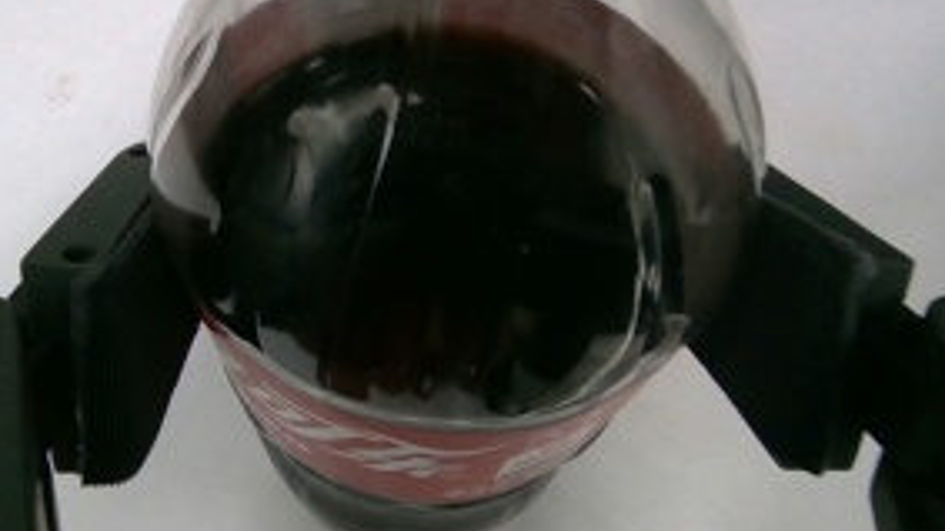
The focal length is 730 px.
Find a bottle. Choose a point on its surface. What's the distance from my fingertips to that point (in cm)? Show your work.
Where the fingertips would meet: at (442, 187), depth: about 11.2 cm
Bottle: at (459, 115), depth: about 6.5 cm
Ahead = object depth - fingertip depth = 6.5 - 11.2 = -4.7 cm
Right of the fingertips: about -0.3 cm
Down from the fingertips: about -0.7 cm
Total distance = sqrt(ahead^2 + right^2 + down^2) = sqrt((-4.7)^2 + (-0.3)^2 + (-0.7)^2) = 4.8 cm
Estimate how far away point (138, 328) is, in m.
0.08
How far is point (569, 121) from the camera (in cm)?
6.6
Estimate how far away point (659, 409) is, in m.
0.18
